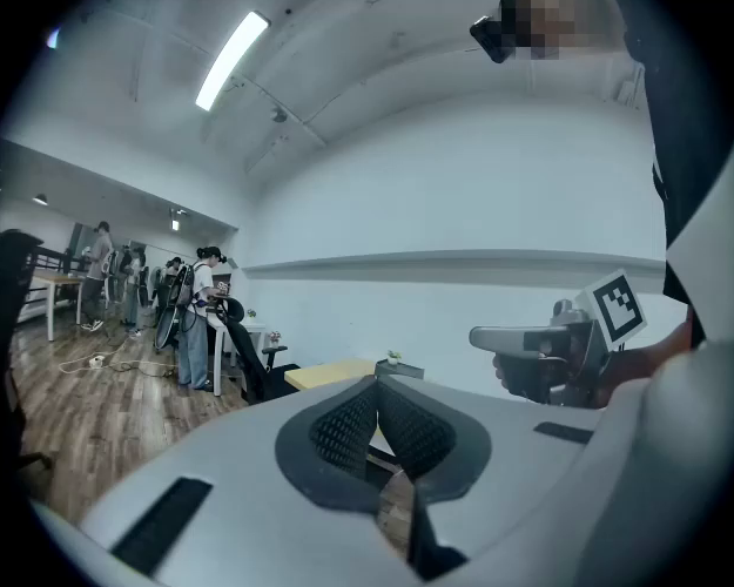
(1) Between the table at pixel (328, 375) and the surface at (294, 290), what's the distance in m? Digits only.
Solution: 1.20
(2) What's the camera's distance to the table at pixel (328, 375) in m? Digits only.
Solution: 0.88
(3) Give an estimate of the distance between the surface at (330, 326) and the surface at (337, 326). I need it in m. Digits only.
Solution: 0.08
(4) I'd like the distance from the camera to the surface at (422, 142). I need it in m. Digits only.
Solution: 1.15
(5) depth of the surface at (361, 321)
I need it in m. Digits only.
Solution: 1.34
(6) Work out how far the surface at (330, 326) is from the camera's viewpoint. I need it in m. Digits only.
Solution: 1.48
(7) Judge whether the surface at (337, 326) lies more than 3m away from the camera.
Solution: nope
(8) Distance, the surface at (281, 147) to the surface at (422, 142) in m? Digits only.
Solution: 1.93
